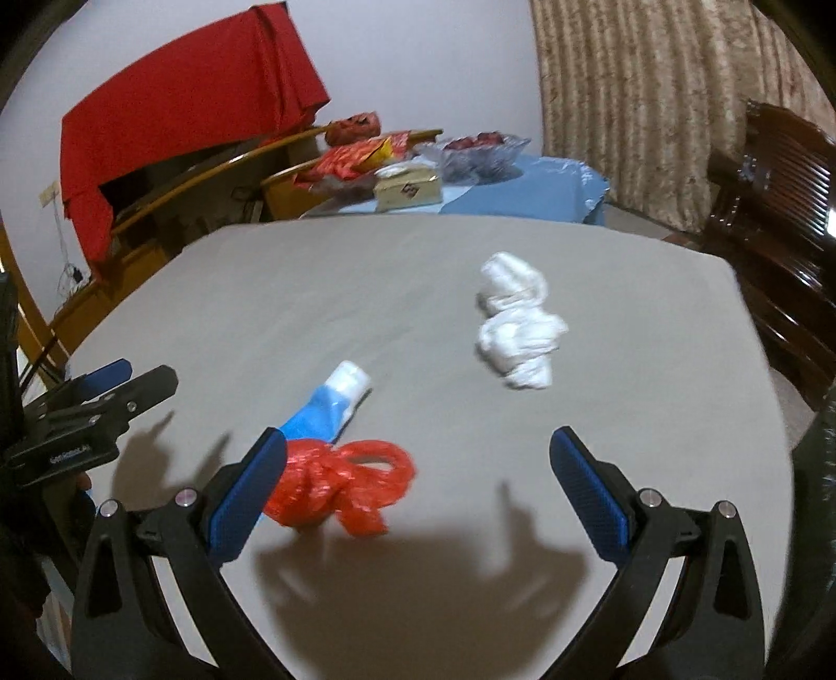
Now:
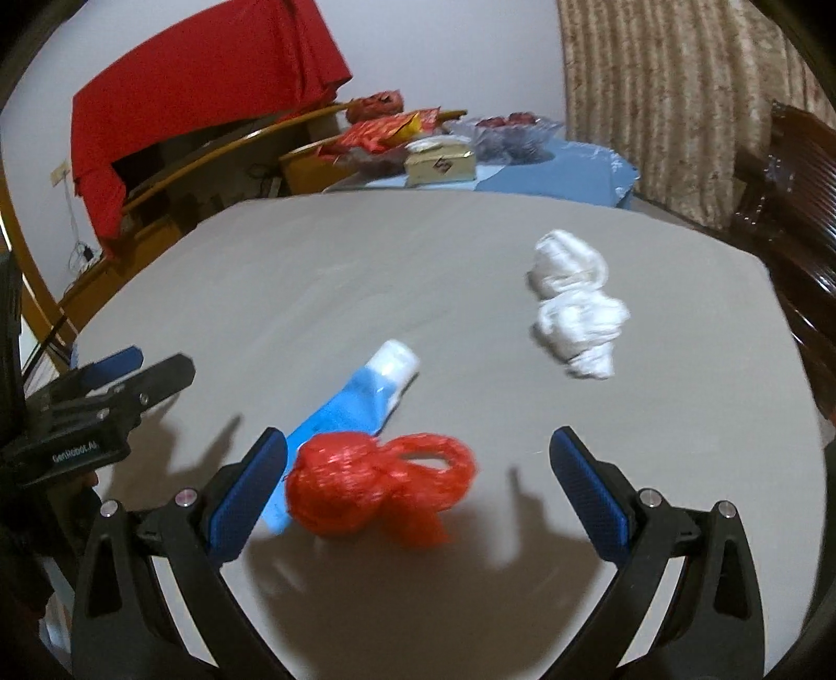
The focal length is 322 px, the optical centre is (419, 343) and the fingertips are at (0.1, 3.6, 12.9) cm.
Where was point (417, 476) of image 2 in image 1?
[363, 475]
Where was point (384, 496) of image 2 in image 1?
[332, 491]
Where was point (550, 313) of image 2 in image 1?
[490, 330]
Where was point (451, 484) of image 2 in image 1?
[392, 483]
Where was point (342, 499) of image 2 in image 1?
[296, 492]
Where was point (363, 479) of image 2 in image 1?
[313, 476]
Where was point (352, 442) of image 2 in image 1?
[309, 446]
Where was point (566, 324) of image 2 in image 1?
[501, 340]
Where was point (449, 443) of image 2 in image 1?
[390, 448]
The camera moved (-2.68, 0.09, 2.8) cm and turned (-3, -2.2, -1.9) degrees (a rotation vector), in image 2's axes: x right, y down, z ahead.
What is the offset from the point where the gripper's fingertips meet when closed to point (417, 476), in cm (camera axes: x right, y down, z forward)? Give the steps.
In image 1: (363, 475)
Lens distortion: too large to triangulate
Depth by eye ≈ 13.6 cm
Right of the camera ≈ -0.1 cm
Down from the camera ≈ 6.0 cm
Offset = (right, down, depth) - fingertips = (-0.1, 6.0, 13.6) - (0.1, 3.6, 12.9) = (-0.2, 2.4, 0.7) cm
If I closed now, would that point be between the fingertips? no
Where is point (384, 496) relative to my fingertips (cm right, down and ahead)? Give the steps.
In image 1: (332, 491)
Lens distortion: too large to triangulate
Depth by eye ≈ 12.3 cm
Right of the camera ≈ -1.5 cm
Down from the camera ≈ 6.4 cm
Offset = (right, down, depth) - fingertips = (-1.5, 6.4, 12.3) - (0.1, 3.6, 12.9) = (-1.6, 2.8, -0.6) cm
If I closed now, would that point be between the fingertips? no
